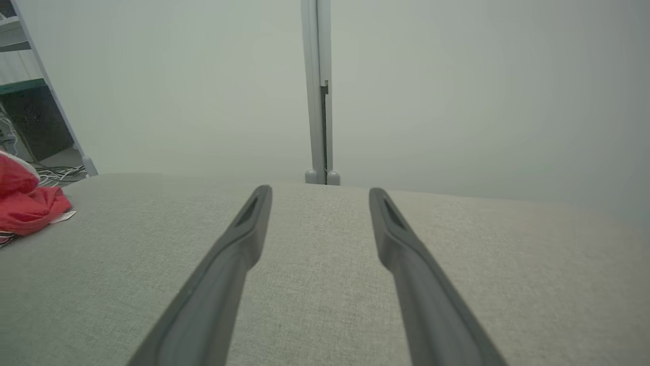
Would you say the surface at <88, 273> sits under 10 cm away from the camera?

No

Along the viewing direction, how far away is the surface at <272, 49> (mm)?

612 mm

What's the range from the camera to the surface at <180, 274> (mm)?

260 mm

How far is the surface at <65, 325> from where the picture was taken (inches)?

8.4 in

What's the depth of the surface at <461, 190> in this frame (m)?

0.666 m

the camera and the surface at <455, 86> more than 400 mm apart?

Yes

